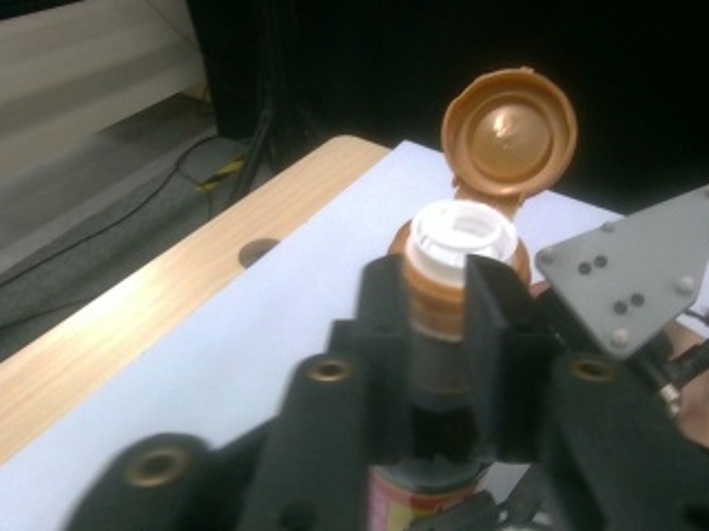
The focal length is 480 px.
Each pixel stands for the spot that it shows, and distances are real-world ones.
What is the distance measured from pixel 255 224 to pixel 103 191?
4.329 ft

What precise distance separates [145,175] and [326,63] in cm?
82.1

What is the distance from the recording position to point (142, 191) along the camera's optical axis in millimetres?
1632

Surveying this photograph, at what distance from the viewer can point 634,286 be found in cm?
16.7

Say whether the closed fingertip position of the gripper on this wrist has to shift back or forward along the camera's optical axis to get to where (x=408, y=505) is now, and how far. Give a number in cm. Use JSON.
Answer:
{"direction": "forward", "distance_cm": 7.6}

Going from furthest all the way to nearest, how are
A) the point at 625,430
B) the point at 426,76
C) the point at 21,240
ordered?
the point at 21,240, the point at 426,76, the point at 625,430

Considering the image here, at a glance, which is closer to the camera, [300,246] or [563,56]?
[300,246]

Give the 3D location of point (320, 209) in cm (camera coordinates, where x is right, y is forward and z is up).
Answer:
(-3.8, 55.6, 6.5)

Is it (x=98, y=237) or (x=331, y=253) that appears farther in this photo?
(x=98, y=237)

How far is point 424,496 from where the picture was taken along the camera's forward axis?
0.596ft

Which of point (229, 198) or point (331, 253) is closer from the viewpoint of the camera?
point (331, 253)

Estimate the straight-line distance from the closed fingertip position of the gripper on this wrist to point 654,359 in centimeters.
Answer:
10.4

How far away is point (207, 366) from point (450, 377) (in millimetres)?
280

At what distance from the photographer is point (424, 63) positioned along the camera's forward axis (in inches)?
39.58

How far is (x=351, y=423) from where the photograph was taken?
6.1 cm

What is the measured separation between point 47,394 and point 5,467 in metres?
0.069

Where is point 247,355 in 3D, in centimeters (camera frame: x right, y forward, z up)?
(-8.4, 38.7, -7.1)

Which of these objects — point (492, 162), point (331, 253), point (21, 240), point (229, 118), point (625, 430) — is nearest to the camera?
point (625, 430)

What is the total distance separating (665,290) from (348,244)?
0.340 m

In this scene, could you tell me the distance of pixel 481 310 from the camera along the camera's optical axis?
9.0cm

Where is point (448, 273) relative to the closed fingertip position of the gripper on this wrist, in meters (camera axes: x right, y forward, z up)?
(0.007, 0.010, 0.006)

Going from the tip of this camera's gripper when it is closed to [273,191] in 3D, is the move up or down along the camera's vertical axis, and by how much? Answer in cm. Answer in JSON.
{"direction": "up", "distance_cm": 9.6}

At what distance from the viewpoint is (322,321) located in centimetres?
41.1

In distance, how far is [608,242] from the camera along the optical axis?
0.183 m

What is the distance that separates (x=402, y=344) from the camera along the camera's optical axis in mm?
81

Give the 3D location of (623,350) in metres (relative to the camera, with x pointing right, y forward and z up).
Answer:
(0.090, 0.154, -0.029)

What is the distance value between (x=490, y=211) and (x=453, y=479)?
0.103 metres
